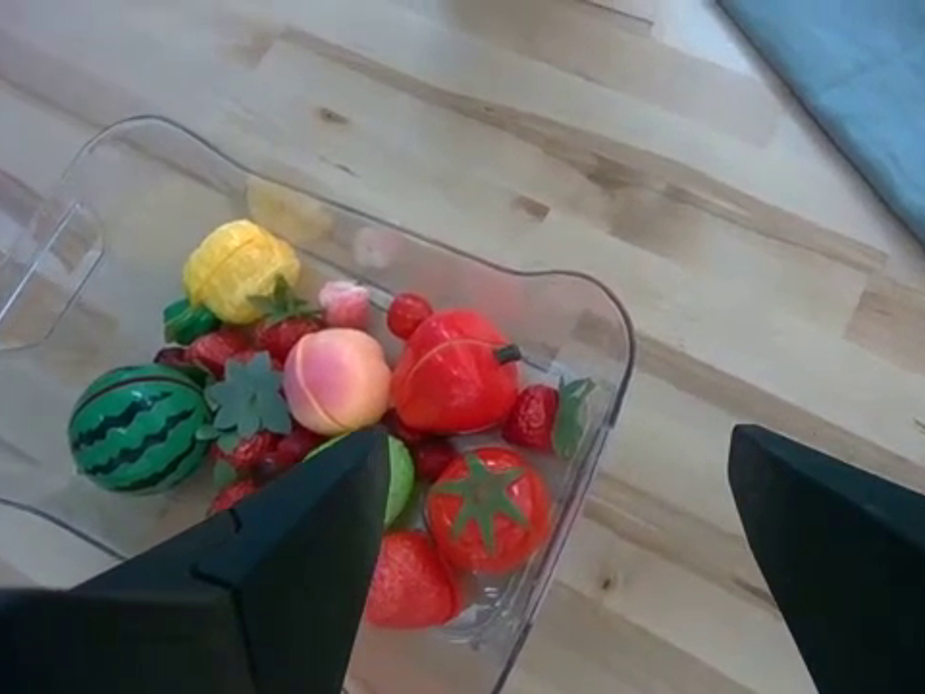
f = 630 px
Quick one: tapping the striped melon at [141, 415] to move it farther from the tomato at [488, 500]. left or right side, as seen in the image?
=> right
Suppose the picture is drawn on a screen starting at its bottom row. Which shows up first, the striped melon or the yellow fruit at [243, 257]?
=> the striped melon
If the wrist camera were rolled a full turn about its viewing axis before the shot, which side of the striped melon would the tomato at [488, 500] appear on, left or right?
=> right
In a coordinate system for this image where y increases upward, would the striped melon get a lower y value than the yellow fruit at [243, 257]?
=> yes
